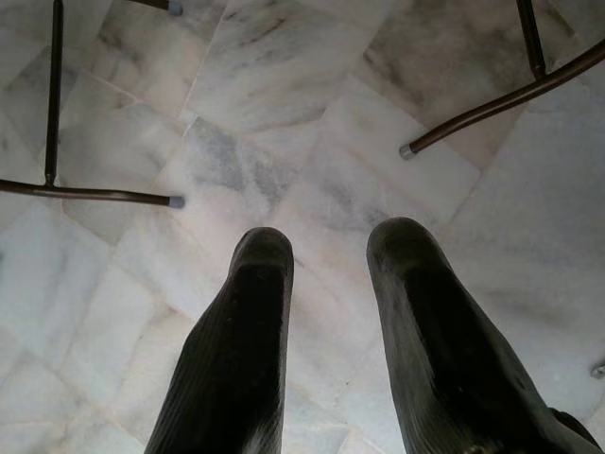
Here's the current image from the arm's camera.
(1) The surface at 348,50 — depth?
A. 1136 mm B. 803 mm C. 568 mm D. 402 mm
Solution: B
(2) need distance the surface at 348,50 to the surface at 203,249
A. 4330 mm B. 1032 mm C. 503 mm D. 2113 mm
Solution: C
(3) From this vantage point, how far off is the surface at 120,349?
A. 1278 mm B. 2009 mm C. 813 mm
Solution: C
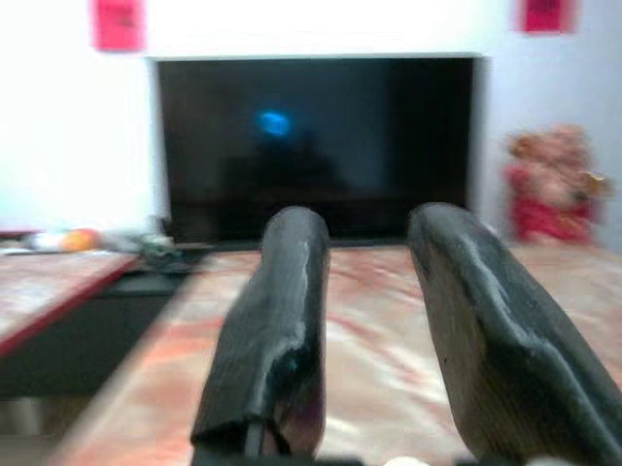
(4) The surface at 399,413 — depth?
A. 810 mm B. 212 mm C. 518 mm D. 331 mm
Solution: D
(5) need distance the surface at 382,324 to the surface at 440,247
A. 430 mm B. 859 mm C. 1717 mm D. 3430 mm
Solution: A
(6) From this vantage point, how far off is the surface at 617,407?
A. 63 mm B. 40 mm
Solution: A
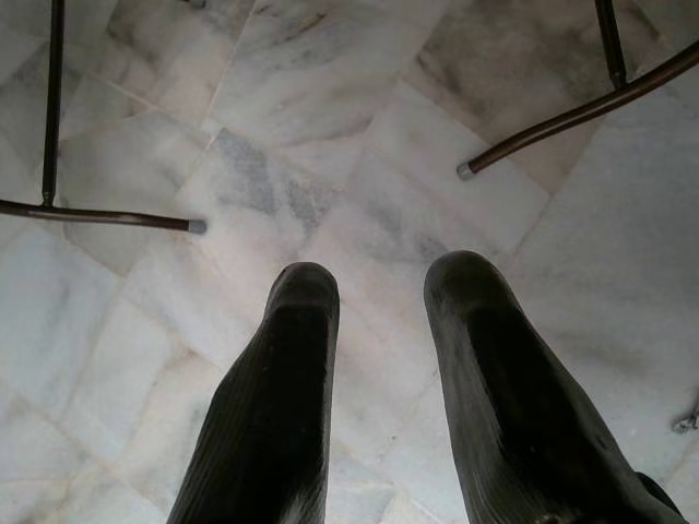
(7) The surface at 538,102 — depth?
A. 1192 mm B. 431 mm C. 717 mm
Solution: C
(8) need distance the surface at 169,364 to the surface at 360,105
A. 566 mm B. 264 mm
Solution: A
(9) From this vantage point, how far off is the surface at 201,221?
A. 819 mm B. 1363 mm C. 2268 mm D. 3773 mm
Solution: A
